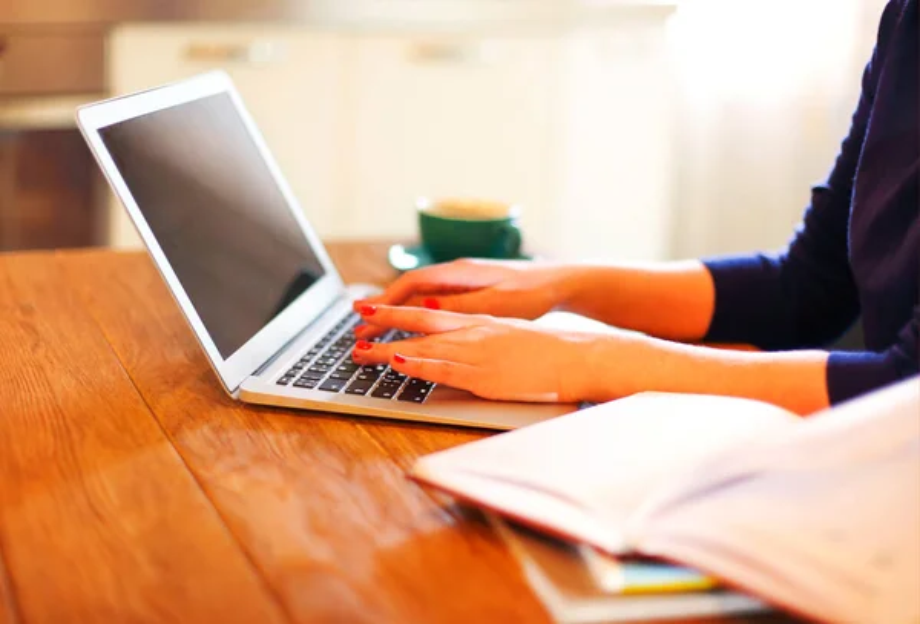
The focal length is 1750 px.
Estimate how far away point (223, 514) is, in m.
1.129
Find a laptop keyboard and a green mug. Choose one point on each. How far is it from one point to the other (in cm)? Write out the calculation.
Laptop keyboard: pixel (350, 373), depth ≈ 135.0 cm
Green mug: pixel (469, 229), depth ≈ 164.3 cm
Offset across the image ≈ 15.6 cm
Depth offset = 164.3 − 135.0 = 29.3 cm
Distance = √(offset across the image² + depth offset²) = √(15.6² + 29.3²) = 33.2 cm
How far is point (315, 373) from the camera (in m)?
1.347
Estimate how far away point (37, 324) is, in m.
1.470
